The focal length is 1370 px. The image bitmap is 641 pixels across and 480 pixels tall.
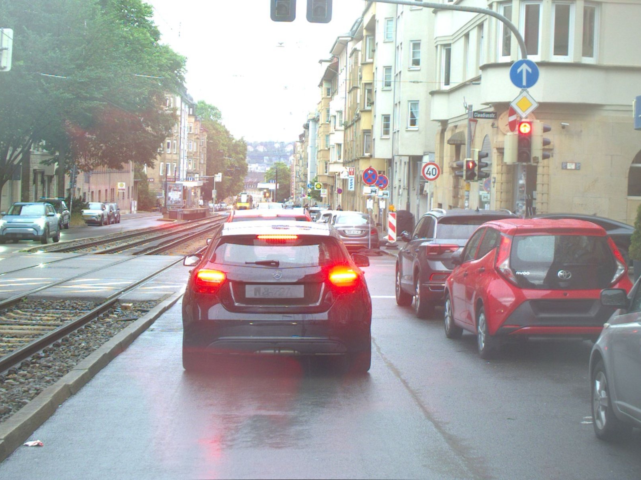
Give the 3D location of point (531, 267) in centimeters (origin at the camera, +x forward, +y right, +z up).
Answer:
(1400, 214, -27)

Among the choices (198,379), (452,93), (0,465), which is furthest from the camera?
(452,93)

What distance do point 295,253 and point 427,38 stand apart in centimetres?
5061

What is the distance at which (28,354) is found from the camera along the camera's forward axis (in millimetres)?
14938

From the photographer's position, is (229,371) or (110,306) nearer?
(229,371)

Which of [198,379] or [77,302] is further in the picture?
[77,302]

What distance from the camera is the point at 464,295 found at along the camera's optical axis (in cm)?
1622

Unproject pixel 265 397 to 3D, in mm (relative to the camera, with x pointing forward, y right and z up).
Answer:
(11461, -464, -1308)

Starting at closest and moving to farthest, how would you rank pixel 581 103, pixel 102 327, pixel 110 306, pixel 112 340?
1. pixel 112 340
2. pixel 102 327
3. pixel 110 306
4. pixel 581 103

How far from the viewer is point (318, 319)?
40.5 feet

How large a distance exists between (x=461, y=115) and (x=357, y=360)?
135 ft

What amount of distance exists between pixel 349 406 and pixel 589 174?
96.8 ft

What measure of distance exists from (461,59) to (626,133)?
1616 centimetres

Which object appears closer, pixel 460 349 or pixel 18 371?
pixel 18 371

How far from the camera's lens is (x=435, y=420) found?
10.2 m

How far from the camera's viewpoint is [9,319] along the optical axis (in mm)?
19173

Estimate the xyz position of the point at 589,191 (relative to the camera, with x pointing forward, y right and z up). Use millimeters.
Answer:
(39326, 7687, 1376)

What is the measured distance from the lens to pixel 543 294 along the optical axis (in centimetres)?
1396

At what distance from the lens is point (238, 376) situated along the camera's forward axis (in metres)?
12.4

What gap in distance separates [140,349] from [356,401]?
4112 mm

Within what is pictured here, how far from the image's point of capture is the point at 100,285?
24.8m

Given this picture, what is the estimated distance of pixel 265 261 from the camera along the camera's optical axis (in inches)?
487

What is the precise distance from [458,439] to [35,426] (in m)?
2.86
